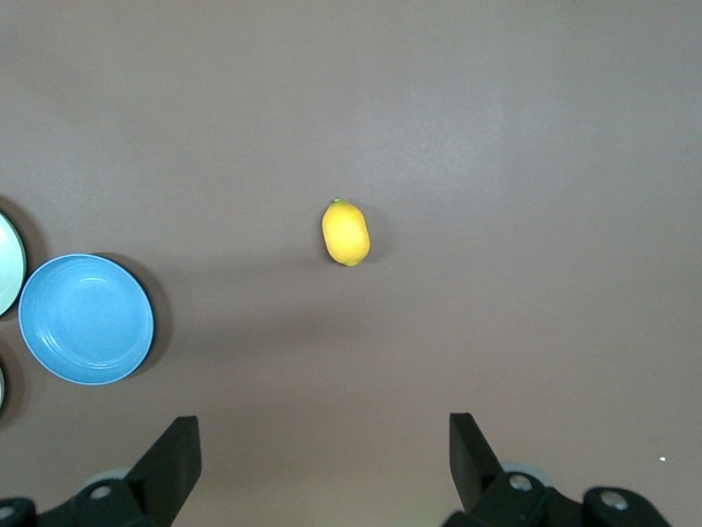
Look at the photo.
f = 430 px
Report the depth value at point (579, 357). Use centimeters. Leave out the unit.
63.1
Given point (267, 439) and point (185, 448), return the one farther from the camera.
point (267, 439)
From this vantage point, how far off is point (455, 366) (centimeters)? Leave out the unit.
63.8
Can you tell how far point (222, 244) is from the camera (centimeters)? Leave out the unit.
61.8
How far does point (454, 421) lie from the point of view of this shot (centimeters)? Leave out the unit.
14.2
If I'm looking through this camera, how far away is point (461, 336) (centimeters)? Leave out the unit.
63.0
